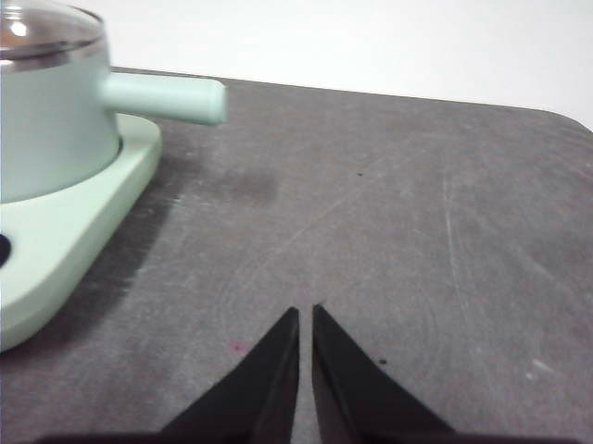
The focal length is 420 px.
> Estimate the distance that separates the pot @ (x=51, y=121) and pixel (x=51, y=79). Give it in centimetres.
2.6 centimeters
> Estimate the distance that separates pixel (x=289, y=365) and pixel (x=101, y=331). Give it in centimetres.
20.6 centimeters
> Estimate the distance that separates pixel (x=284, y=287) and pixel (x=47, y=310). Give it in centimetres.
14.6 centimeters
> Estimate the distance that separates pixel (x=462, y=156) and pixel (x=245, y=252). Give it in centimetres.
32.8 centimeters
